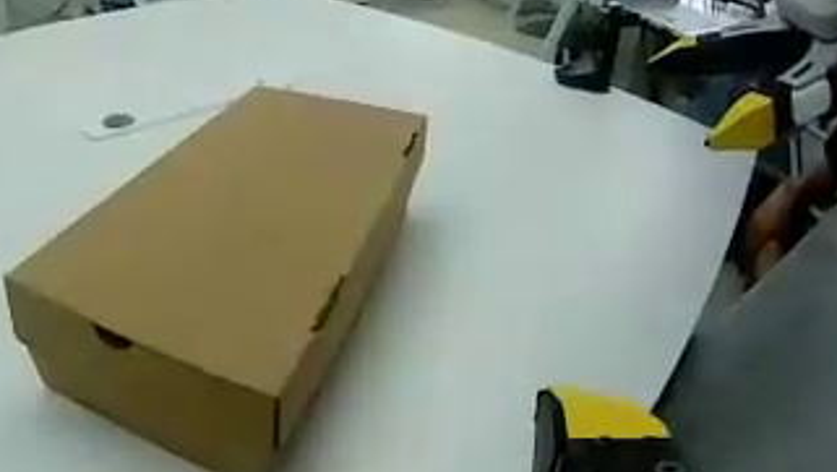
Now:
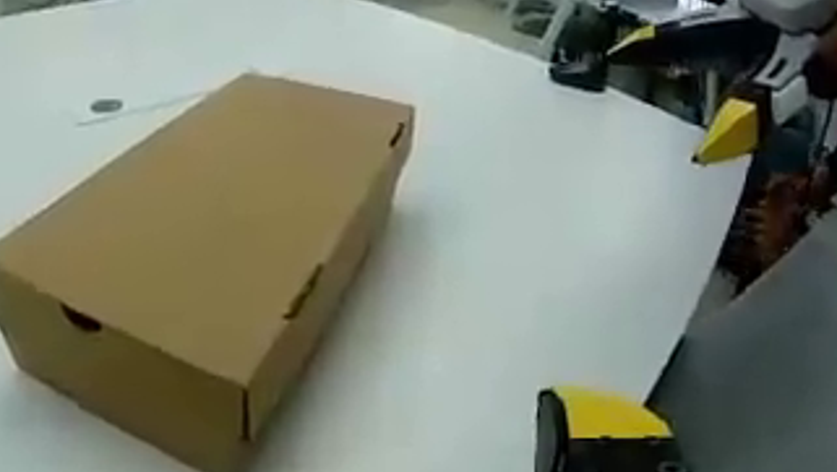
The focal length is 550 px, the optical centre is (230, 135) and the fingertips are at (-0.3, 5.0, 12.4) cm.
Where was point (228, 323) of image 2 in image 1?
[256, 336]
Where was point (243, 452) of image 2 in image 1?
[274, 461]
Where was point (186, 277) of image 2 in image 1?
[213, 293]
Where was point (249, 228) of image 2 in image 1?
[271, 242]
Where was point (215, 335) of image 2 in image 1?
[244, 348]
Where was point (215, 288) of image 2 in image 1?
[241, 302]
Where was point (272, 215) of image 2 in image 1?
[293, 228]
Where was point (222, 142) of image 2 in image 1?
[240, 156]
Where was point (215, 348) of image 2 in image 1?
[245, 361]
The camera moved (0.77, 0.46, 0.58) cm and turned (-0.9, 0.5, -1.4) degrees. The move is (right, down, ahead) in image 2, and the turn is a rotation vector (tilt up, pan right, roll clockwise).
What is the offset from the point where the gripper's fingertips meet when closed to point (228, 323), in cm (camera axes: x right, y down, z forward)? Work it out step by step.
Same point in image 1: (256, 336)
Lens distortion: too large to triangulate
Depth by eye: about 21.9 cm
Right of the camera: about -0.1 cm
Down from the camera: about 7.8 cm
From the fingertips = (right, down, depth) - fingertips = (-0.1, 7.8, 21.9) - (-0.3, 5.0, 12.4) = (0.2, 2.8, 9.5) cm
Would closing now pinch that exact spot? no
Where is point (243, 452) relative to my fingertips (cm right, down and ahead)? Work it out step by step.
Same point in image 1: (274, 461)
Lens distortion: too large to triangulate
Depth by eye: about 21.7 cm
Right of the camera: about 0.6 cm
Down from the camera: about 14.2 cm
From the fingertips = (right, down, depth) - fingertips = (0.6, 14.2, 21.7) - (-0.3, 5.0, 12.4) = (0.9, 9.2, 9.3) cm
Would closing now pinch that exact spot? no
